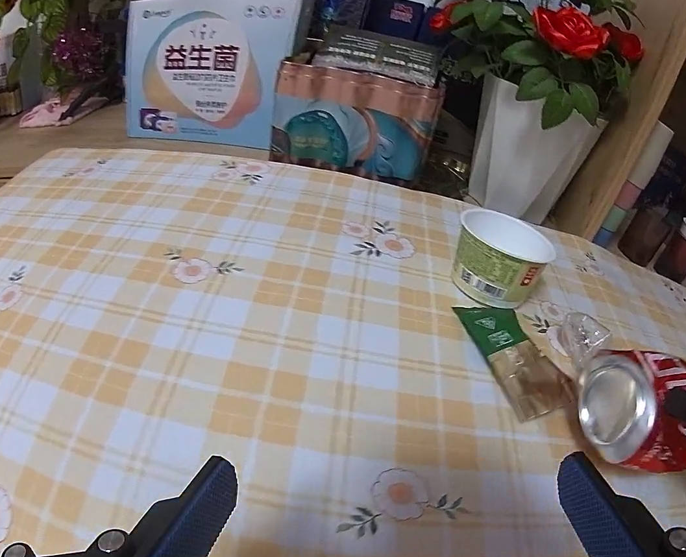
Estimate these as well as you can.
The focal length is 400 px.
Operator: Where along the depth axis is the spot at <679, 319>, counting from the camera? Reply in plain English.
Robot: Approximately 0.388 m.
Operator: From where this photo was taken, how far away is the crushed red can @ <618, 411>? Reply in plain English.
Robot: The crushed red can @ <618, 411> sits about 0.183 m away.
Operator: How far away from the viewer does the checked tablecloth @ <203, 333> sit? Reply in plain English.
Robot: Somewhere near 0.249 m.
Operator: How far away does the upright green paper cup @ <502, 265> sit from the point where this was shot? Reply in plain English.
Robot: 0.286 m.
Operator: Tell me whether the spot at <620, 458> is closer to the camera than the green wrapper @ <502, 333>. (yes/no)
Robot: yes
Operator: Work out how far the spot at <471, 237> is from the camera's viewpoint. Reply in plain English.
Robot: It's about 0.298 m away.
